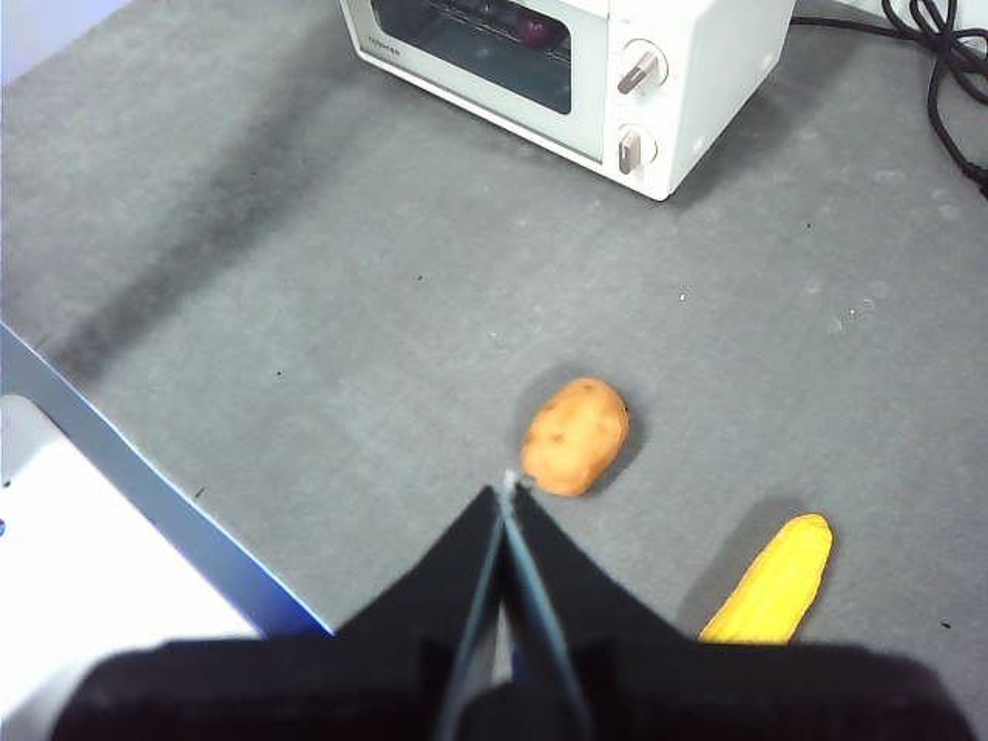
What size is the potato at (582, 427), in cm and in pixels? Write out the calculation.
Physical span ≈ 8.5 cm
Edges: (536, 482), (614, 390)
Span in pixels = √((614 - 536)² + (482 - 390)²) = 121 px
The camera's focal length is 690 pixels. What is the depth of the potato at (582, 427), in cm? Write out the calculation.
Distance from the camera = focal length · physical span / span in pixels = 690 · 8.5 / 121 = 48.5 cm
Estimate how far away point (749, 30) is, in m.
0.54
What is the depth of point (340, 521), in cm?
51.1
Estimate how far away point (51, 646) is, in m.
0.48
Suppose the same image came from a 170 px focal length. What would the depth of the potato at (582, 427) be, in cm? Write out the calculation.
Distance from the camera = focal length · physical span / span in pixels = 170 · 8.5 / 121 = 11.9 cm
